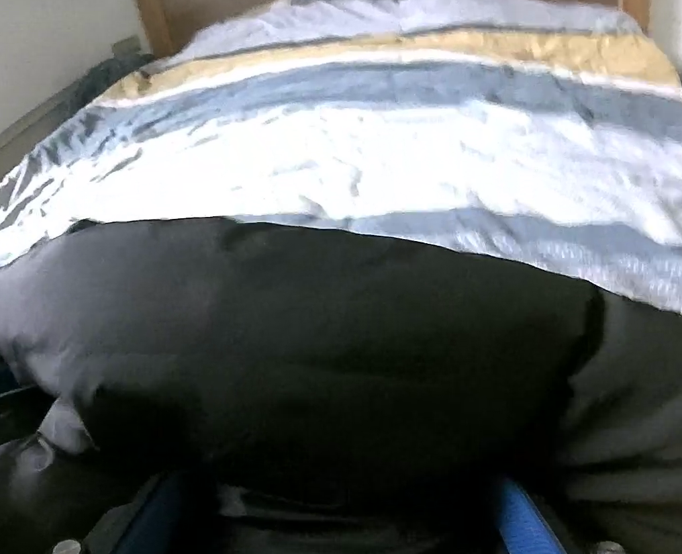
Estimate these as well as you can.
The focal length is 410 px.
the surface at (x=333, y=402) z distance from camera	8.5 centimeters
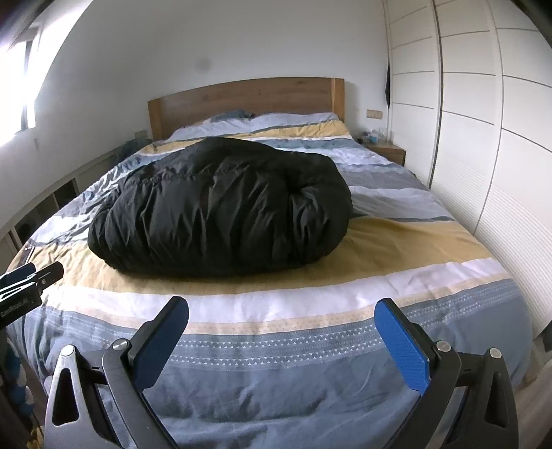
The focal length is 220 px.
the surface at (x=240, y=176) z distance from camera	33.5 centimeters
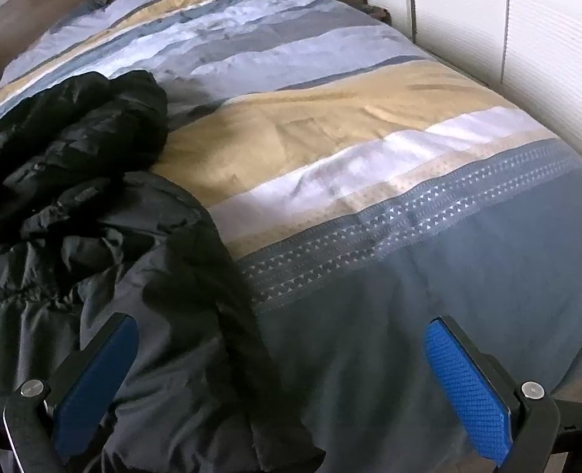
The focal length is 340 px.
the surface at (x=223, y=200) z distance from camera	30.1 centimeters
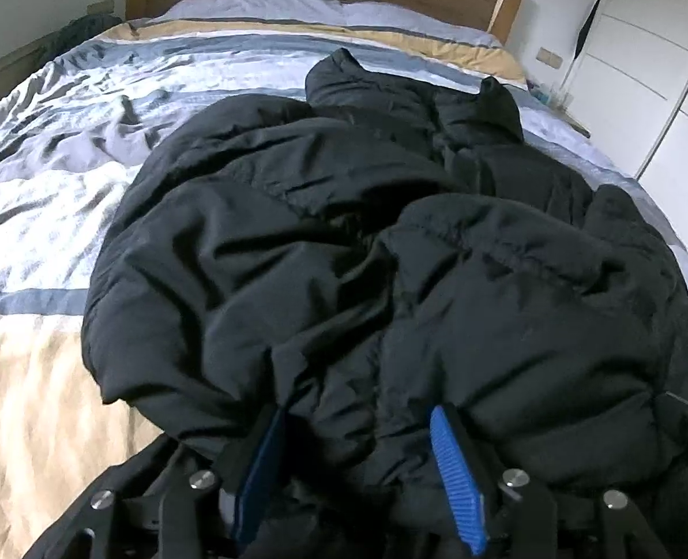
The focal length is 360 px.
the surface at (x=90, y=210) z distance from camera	25.8 centimeters
